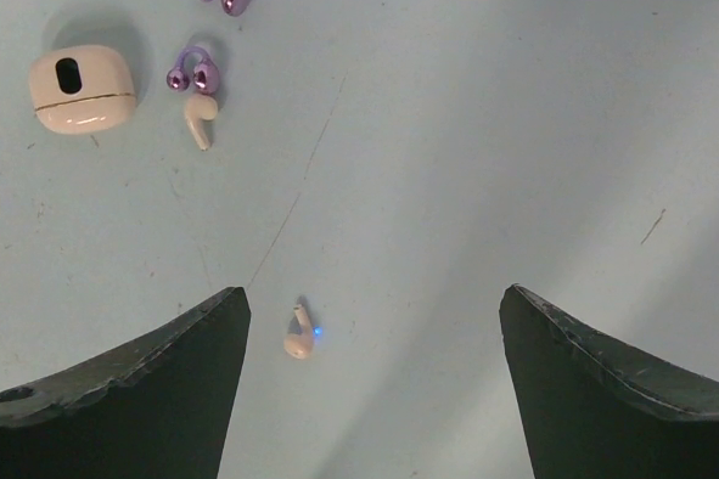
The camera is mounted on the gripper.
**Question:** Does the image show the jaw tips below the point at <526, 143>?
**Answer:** Yes.

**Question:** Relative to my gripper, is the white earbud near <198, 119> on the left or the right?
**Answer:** Looks like left.

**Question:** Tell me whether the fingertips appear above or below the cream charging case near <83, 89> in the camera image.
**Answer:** In the camera image, the fingertips are below the cream charging case near <83, 89>.

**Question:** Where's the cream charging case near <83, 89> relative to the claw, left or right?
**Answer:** Going by the photo, left.

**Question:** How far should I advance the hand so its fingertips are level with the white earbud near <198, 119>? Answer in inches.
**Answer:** Estimated 6.2 in.

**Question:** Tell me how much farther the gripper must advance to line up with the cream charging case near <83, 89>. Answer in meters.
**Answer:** 0.153 m in the pointing direction.

